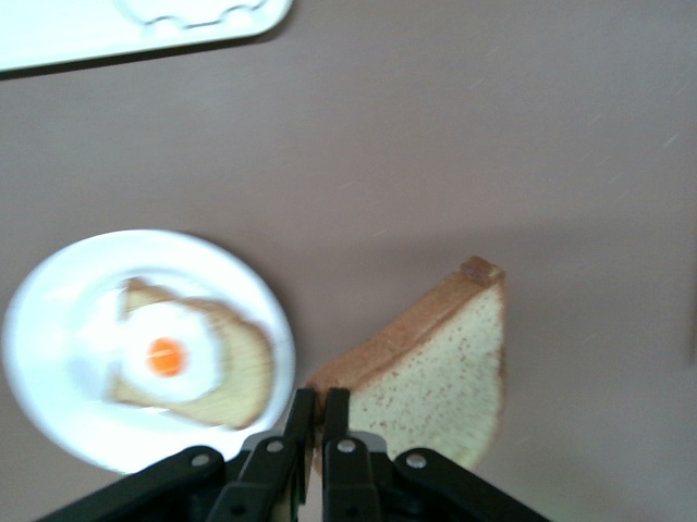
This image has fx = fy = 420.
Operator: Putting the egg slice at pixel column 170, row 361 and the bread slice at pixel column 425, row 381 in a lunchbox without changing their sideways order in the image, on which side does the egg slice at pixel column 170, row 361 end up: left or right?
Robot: left
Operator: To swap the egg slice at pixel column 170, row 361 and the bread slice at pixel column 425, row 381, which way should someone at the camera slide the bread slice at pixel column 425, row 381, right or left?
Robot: left
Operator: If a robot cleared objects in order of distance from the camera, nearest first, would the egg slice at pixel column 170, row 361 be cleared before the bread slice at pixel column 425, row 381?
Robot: no
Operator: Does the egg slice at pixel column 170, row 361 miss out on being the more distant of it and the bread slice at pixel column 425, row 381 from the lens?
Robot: no
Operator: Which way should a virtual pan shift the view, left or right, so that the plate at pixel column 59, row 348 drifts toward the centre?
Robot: left
